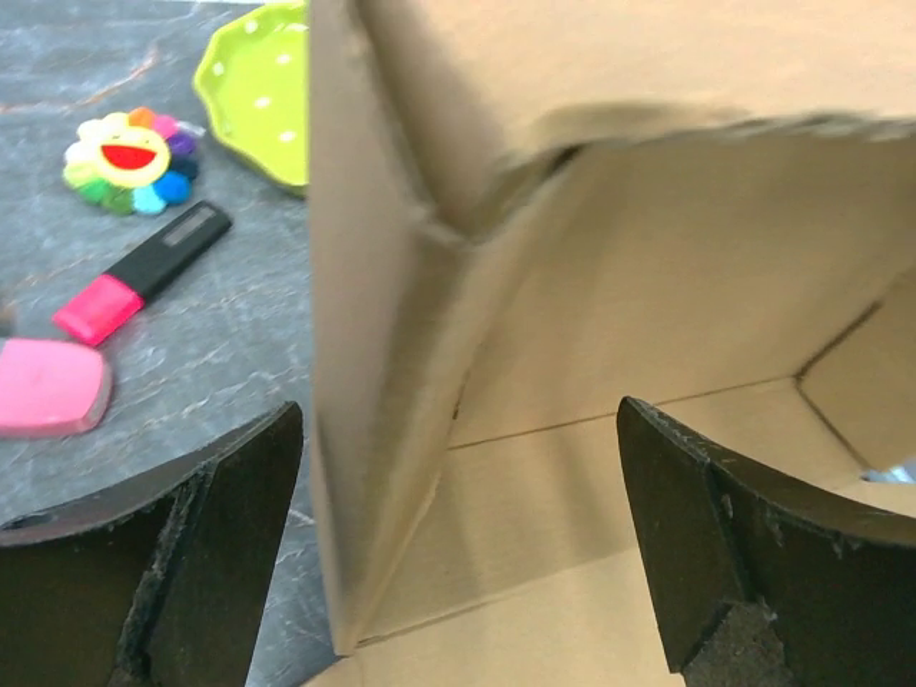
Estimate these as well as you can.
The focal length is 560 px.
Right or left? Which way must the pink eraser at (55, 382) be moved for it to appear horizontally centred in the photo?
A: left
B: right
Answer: B
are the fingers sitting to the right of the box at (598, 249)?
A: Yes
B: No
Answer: B
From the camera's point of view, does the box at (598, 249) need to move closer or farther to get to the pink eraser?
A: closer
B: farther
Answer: B
